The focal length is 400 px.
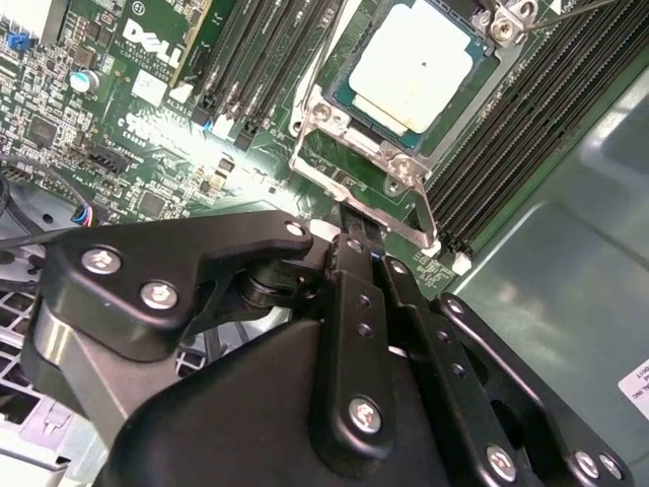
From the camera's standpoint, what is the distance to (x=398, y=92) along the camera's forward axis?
0.179 metres

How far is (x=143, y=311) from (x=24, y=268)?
0.753ft

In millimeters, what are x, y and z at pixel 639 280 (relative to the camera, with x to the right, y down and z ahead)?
(113, 14, 141)

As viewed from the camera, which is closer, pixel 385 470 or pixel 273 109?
pixel 385 470

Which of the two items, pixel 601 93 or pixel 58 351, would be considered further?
pixel 601 93

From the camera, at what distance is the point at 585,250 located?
16.7 centimetres

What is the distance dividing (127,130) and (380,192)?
129mm

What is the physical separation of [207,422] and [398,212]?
17.2 cm

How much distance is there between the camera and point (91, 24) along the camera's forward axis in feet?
0.559

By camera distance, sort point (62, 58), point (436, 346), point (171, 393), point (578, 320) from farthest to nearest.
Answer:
1. point (62, 58)
2. point (578, 320)
3. point (436, 346)
4. point (171, 393)

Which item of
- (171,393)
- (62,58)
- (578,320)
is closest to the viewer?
(171,393)

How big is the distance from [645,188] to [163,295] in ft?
0.596

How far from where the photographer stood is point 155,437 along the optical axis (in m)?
0.052

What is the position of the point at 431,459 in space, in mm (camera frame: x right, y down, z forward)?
(19, 38, 69)

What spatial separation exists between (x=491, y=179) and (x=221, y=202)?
140 millimetres

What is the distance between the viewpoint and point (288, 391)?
0.069 m

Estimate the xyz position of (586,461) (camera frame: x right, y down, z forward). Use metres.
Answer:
(0.054, 0.045, 0.081)

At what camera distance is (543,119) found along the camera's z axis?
0.191 meters

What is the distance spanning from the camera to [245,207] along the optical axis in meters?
0.212

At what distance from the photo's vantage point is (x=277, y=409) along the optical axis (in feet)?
0.211

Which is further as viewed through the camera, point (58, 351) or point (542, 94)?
point (542, 94)

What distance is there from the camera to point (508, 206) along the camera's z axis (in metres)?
0.211

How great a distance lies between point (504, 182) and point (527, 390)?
0.134 meters
